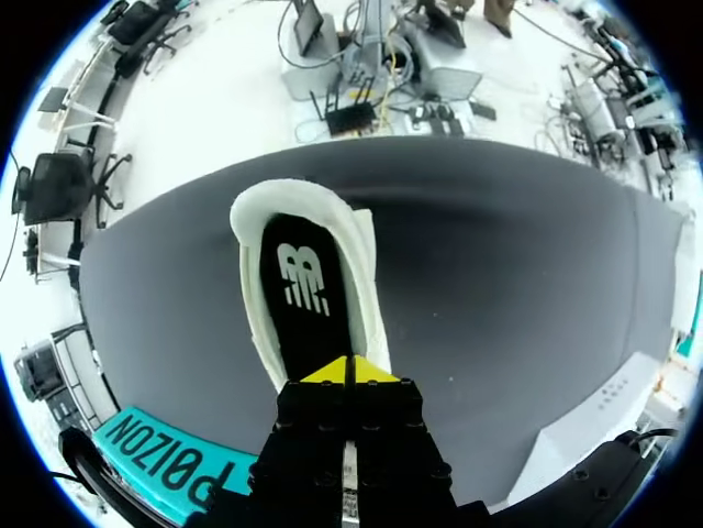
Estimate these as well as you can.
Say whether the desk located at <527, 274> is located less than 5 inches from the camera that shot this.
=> Nope
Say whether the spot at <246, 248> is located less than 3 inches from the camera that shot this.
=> Nope
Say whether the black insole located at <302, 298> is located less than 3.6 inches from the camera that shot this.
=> Nope
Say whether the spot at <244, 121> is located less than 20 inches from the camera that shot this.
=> Nope
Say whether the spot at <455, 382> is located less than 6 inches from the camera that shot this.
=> Nope
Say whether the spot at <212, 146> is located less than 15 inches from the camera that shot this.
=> Nope
